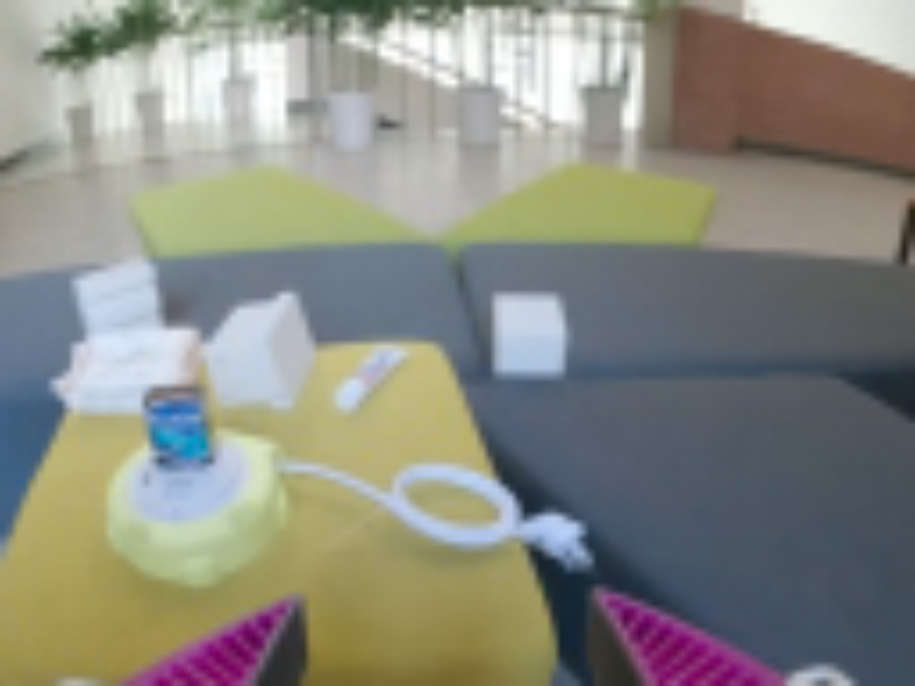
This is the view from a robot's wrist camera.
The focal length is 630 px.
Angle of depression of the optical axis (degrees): 28
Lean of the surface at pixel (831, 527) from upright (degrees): 89
